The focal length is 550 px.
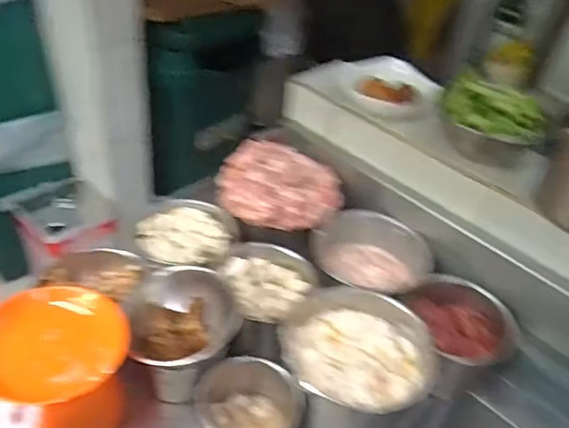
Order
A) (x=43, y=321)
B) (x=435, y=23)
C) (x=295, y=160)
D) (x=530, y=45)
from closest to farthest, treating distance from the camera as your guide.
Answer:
(x=43, y=321) → (x=295, y=160) → (x=530, y=45) → (x=435, y=23)

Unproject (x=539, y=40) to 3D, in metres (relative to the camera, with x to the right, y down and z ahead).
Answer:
(0.976, -0.658, 2.193)

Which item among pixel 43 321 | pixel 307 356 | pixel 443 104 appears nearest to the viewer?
pixel 43 321

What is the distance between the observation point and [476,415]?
0.864 meters

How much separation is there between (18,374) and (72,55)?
3.617ft

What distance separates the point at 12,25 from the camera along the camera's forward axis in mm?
1496

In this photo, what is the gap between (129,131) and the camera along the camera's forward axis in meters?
1.580

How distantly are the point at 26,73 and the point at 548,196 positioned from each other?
55.65 inches

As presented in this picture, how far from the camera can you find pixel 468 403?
2.831 ft

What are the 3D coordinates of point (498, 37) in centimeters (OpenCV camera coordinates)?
(88.8, -72.7, 238.0)

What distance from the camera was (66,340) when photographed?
608 millimetres

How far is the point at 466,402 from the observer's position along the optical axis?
0.862 m

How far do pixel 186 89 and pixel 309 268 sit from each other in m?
1.053

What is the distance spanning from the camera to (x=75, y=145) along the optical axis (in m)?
1.676

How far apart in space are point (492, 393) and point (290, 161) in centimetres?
48.5

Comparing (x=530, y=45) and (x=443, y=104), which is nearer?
(x=443, y=104)

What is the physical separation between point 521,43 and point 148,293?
206.1cm

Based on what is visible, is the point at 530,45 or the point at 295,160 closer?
the point at 295,160

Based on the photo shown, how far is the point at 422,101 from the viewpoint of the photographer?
0.834 meters

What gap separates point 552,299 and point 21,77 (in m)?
1.459

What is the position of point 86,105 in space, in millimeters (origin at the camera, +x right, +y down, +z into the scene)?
(-551, -299, 1547)

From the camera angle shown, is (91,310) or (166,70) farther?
(166,70)

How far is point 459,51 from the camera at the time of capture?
255.1 centimetres
